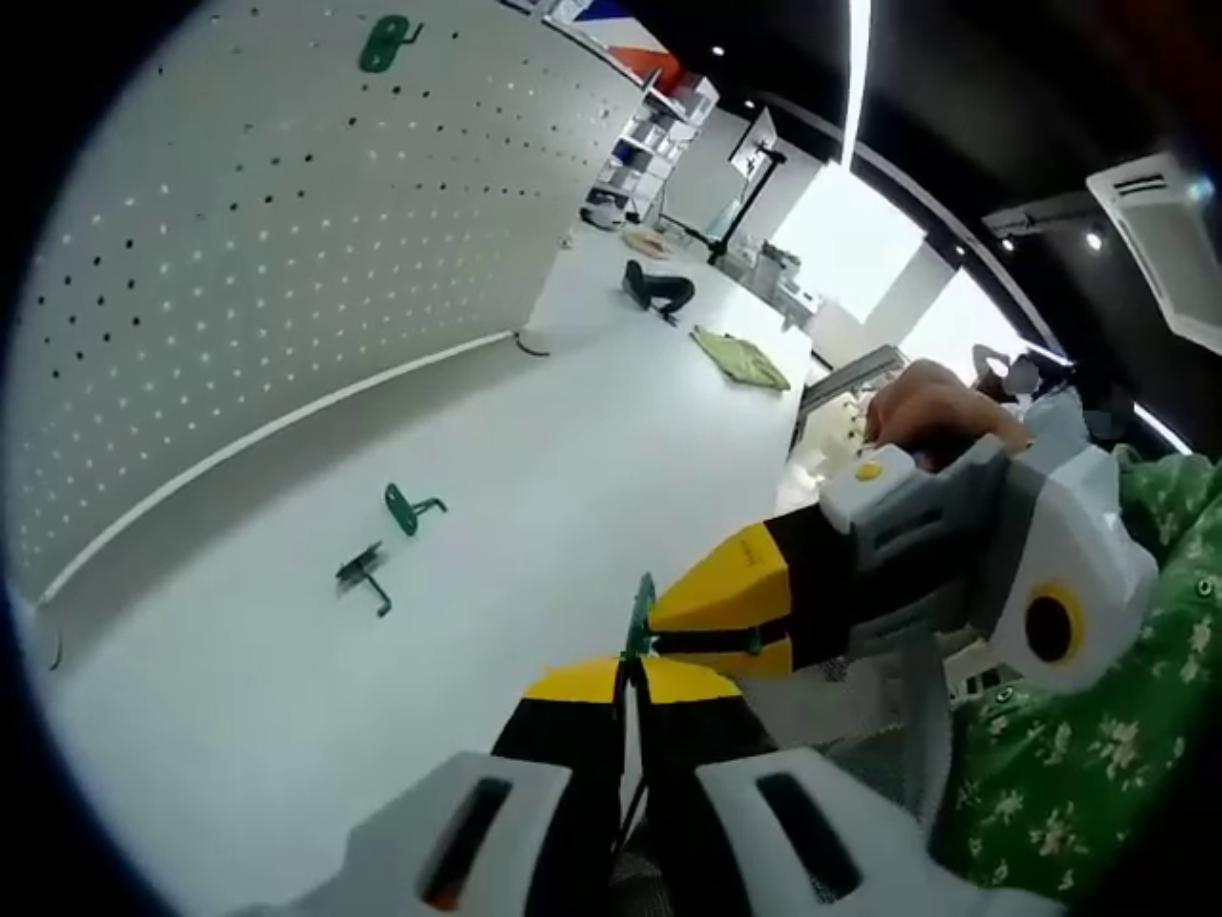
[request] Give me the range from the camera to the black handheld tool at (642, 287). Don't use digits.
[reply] Seven hundred eighty-one millimetres
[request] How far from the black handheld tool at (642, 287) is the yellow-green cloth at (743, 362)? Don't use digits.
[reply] Two hundred seventy-eight millimetres
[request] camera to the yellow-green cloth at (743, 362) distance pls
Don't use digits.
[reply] Eight hundred fifty-five millimetres
